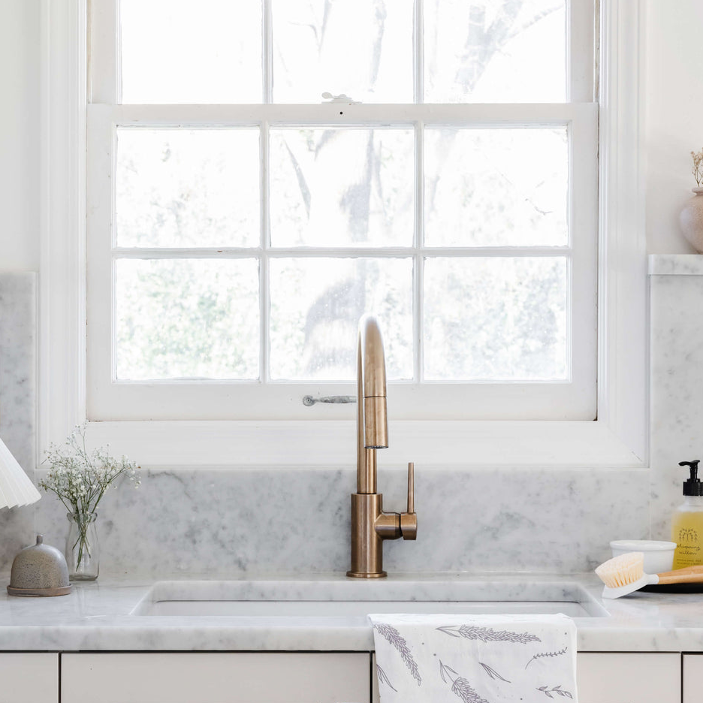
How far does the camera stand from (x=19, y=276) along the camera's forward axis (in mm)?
1833

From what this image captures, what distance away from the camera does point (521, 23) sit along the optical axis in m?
1.93

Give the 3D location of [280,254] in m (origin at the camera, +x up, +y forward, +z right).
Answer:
(0.20, 1.93, -0.15)

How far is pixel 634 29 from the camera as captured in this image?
72.5 inches

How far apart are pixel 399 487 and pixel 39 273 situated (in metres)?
0.84

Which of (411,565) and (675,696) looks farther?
(411,565)

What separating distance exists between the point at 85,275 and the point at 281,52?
622mm

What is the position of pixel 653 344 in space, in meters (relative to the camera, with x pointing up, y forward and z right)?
(0.01, 1.82, 0.60)

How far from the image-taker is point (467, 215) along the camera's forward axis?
193 cm

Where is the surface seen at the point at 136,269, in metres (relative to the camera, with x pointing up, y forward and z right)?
(0.17, 1.94, -0.45)

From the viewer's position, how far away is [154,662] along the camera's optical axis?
1349mm

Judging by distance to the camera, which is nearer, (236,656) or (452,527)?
(236,656)

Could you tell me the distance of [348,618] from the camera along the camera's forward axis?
1.47 m

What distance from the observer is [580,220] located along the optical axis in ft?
6.26

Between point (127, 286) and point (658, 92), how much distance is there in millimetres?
1161

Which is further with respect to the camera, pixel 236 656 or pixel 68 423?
pixel 68 423

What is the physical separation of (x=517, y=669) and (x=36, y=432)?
1.05 metres

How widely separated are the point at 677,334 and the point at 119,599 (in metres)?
1.16

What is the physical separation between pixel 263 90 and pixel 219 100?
0.31 feet

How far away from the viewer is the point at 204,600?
1746 mm

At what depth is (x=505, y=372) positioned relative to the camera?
76.2 inches
